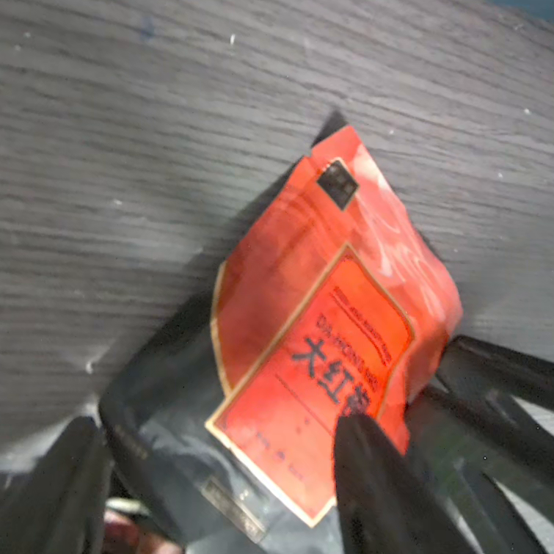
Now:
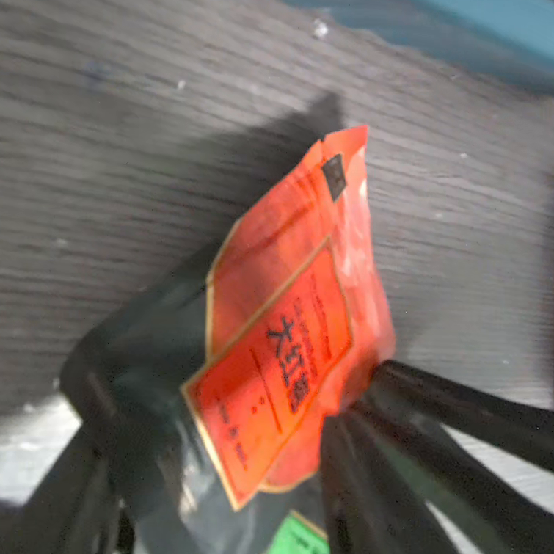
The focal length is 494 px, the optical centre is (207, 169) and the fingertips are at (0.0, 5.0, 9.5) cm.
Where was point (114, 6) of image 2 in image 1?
out of view
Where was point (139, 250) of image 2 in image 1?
[194, 211]
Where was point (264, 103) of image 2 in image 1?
[317, 58]
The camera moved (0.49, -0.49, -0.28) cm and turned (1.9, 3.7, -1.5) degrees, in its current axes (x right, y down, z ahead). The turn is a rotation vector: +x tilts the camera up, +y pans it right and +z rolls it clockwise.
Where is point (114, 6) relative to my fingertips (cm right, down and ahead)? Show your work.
Match in image 1: out of view, so can't triangulate
Depth by eye ≈ 9.6 cm
Right of the camera ≈ -1.8 cm
Down from the camera ≈ -3.0 cm
From the fingertips = (right, down, depth) - fingertips = (-1.8, -3.0, 9.6) - (0.0, 5.0, 9.5) = (-1.8, -8.0, 0.1) cm
If I closed now, would that point be between the fingertips? no
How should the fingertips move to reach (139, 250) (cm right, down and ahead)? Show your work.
Match in image 1: (194, 211)
Lens distortion: small, but non-square pixels can throw off triangulation
Depth by eye ≈ 10.8 cm
Right of the camera = (x - centre x) * depth / focal length = (139 - 207) * 10.8 / 494 = -1.5 cm
Down from the camera = (y - centre y) * depth / focal length = (250 - 169) * 10.8 / 494 = 1.8 cm
From the fingertips = (right, down, depth) - fingertips = (-1.5, 1.8, 10.8) - (0.0, 5.0, 9.5) = (-1.5, -3.2, 1.3) cm
If I closed now, would that point be between the fingertips? no
